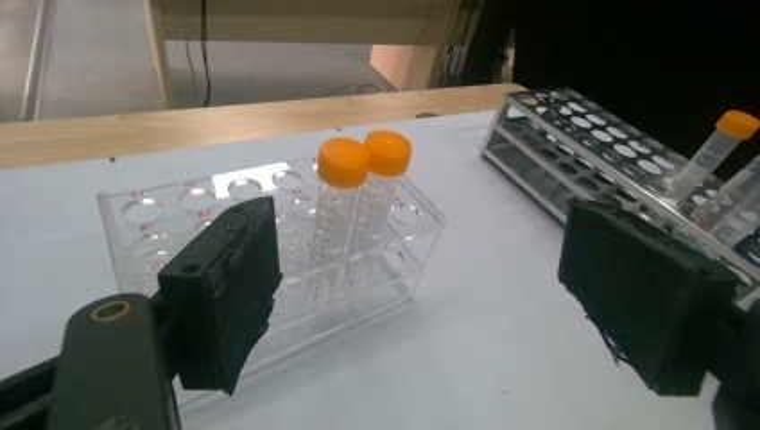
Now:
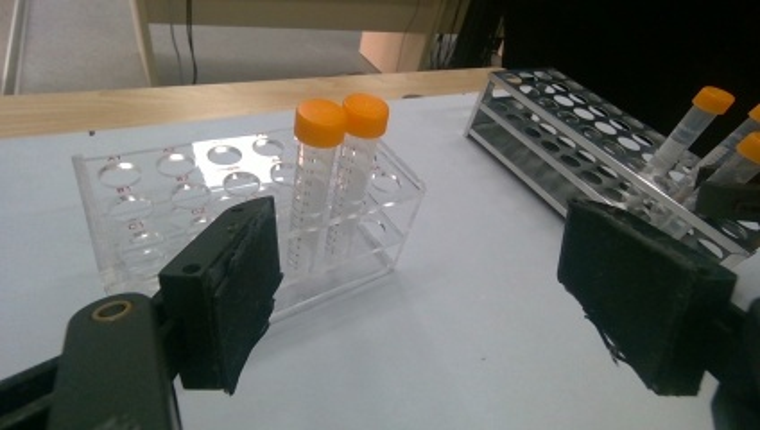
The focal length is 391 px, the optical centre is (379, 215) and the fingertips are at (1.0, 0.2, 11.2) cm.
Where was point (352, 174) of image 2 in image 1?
[373, 209]
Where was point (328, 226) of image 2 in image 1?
[349, 261]
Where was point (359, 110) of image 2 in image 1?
[381, 148]
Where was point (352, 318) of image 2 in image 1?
[370, 349]
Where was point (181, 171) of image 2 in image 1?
[203, 206]
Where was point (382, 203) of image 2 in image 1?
[403, 236]
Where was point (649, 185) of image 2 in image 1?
[669, 208]
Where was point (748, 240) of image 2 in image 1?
out of view
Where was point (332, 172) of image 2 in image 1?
[354, 210]
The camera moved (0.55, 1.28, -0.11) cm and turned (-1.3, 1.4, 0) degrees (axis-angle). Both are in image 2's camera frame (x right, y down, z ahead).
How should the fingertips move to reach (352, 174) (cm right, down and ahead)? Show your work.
In image 1: (373, 209)
Lens distortion: small
Corrected for the turn = (373, 209) rotated by (1.3, -1.4, 0) degrees = (363, 200)
Shift in y = 200 - 174 = 26 px
Pixels from centre = 200 - 215 = -15 px
Depth = (focal length * move down - pixels from centre * move ahead) / shift = (391 * 1.28 - (-15) * (-0.11)) / 26 = (500.48 - 1.65) / 26 = 498.83 / 26 = 19.2 cm
Right of the camera = (x - centre x) * depth / focal length = (352 - 379) * 19.2 / 391 = -1.3 cm
Down from the camera = (y - centre y) * depth / focal length = (174 - 215) * 19.2 / 391 = -2.0 cm
Offset = (right, down, depth) - fingertips = (-1.3, -2.0, 19.2) - (1.0, 0.2, 11.2) = (-2.3, -2.2, 8.0) cm
Between the fingers? no
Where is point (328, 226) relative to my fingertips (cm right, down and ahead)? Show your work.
In image 1: (349, 261)
Lens distortion: small
Corrected for the turn = (349, 261) rotated by (1.3, -1.4, 0) degrees = (339, 252)
Shift in y = 252 - 226 = 26 px
Pixels from centre = 252 - 215 = 37 px
Depth = (focal length * move down - pixels from centre * move ahead) / shift = (391 * 1.28 - 37 * (-0.11)) / 26 = (500.48 - (-4.07)) / 26 = 504.55 / 26 = 19.4 cm
Right of the camera = (x - centre x) * depth / focal length = (328 - 379) * 19.4 / 391 = -2.5 cm
Down from the camera = (y - centre y) * depth / focal length = (226 - 215) * 19.4 / 391 = 0.5 cm
Offset = (right, down, depth) - fingertips = (-2.5, 0.5, 19.4) - (1.0, 0.2, 11.2) = (-3.5, 0.3, 8.2) cm
Between the fingers? no
